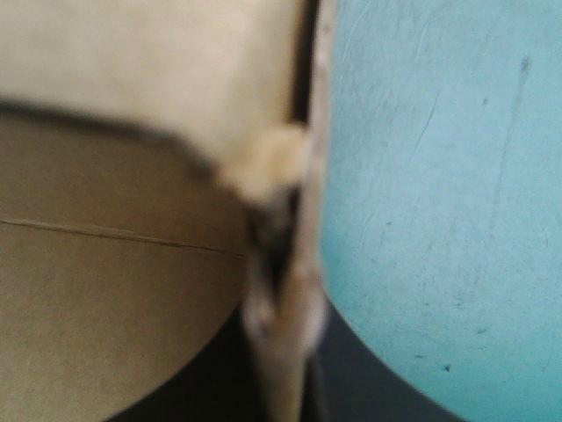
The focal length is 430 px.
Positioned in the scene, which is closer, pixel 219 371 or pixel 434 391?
pixel 219 371

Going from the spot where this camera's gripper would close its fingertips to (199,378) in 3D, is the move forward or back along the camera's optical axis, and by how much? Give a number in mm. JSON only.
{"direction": "back", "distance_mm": 51}

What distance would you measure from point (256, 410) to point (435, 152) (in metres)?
0.263

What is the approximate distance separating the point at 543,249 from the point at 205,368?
281mm

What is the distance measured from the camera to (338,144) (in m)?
0.298

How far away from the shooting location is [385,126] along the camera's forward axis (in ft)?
0.977

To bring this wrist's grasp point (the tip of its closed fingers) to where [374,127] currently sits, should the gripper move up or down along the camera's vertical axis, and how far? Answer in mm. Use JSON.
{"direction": "up", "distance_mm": 76}

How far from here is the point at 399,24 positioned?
0.996 ft

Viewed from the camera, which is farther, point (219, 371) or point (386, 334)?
point (386, 334)

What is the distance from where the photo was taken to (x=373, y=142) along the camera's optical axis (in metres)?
0.297

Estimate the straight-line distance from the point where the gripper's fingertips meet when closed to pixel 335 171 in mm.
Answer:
184

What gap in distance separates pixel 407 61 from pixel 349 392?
10.78 inches

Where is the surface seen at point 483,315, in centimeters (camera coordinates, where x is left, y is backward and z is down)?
(-13.3, -28.6, 8.1)

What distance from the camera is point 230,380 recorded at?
7.0cm

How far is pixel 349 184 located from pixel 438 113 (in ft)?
0.252

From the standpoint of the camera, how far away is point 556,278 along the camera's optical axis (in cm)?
28.5

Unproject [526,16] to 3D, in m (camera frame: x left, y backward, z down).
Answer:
(-0.169, -0.300, -0.119)

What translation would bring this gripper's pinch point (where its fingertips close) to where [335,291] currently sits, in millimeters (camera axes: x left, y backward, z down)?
(-36, -169, 35)

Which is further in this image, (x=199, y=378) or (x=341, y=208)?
(x=341, y=208)

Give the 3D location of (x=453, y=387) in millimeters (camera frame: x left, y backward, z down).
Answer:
(-113, -284, 127)

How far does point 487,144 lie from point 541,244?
2.91 inches

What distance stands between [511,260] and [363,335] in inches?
4.29

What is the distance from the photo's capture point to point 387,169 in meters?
0.295

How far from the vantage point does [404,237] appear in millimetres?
291

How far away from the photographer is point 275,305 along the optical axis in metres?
0.104
